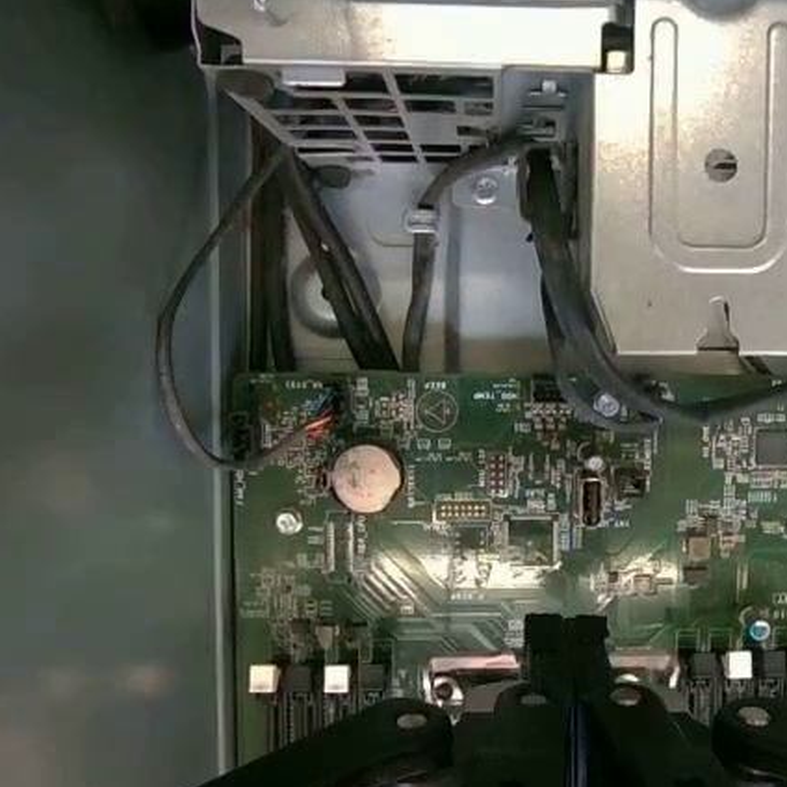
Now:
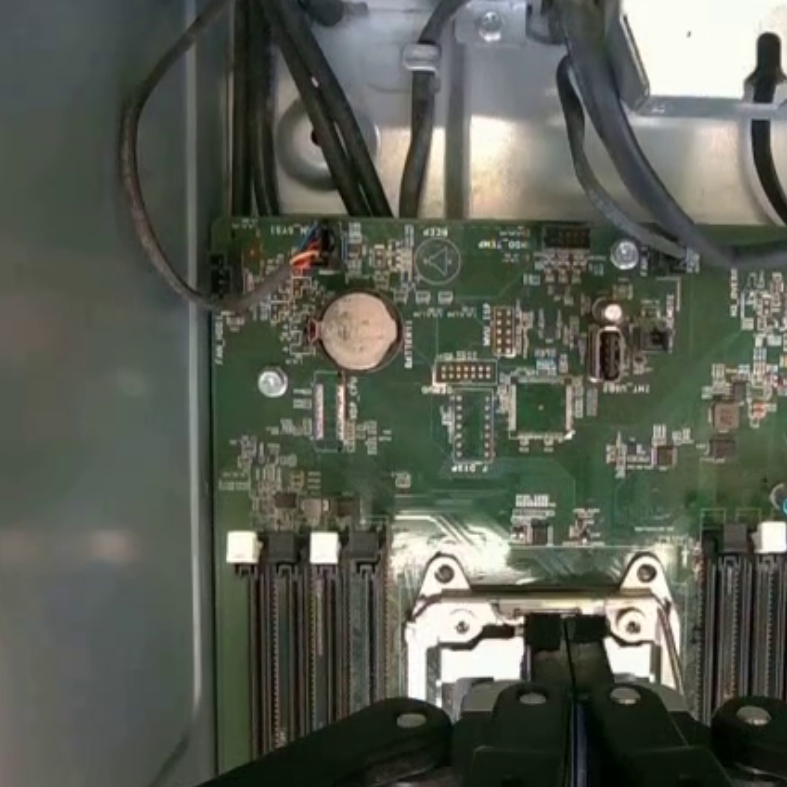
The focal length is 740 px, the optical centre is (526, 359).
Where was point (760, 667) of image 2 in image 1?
hidden
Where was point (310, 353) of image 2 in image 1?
[323, 495]
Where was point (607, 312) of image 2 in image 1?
[590, 463]
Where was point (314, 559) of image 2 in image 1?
[327, 689]
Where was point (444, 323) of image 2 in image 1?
[443, 467]
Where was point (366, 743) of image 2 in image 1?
on the gripper
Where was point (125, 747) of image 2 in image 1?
out of view
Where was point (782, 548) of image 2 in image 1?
[748, 675]
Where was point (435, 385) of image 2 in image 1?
[435, 522]
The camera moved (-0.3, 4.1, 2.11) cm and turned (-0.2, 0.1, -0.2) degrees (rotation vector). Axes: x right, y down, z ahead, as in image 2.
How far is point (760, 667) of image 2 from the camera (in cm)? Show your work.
Match in image 1: hidden, so can't triangulate
Estimated depth ≈ 20.6 cm
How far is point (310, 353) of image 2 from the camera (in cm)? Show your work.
Match in image 1: (323, 495)
Lens distortion: small
Without the rotation = (323, 495) rotated by (0.2, -0.1, 0.2) degrees = (321, 492)
Disparity in y = 492 - 353 = 139 px
Pixels from centre = 492 - 359 = 133 px
Depth = (focal length × move down - pixels from centre × move ahead) / disparity = (740 × 4.1 - 133 × 2.11) / 139 = (3034 - 280.63) / 139 = 2753.37 / 139 = 19.8 cm
